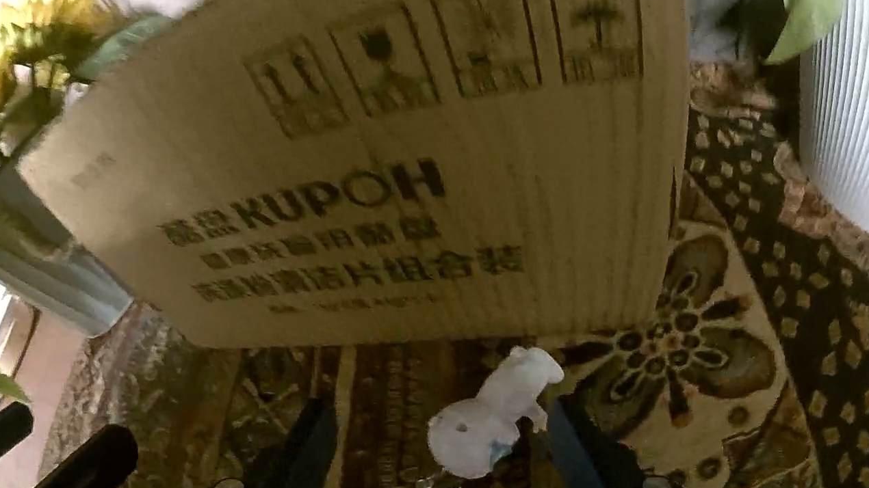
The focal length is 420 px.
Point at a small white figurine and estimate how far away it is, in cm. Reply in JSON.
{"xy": [469, 434], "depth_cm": 12.9}
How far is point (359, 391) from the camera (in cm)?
17.4
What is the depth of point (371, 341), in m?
0.18
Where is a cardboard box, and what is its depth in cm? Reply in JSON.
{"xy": [424, 126], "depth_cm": 8.7}
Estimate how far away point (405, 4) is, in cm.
6.4
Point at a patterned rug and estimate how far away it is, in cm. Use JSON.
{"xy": [755, 357], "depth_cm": 13.0}
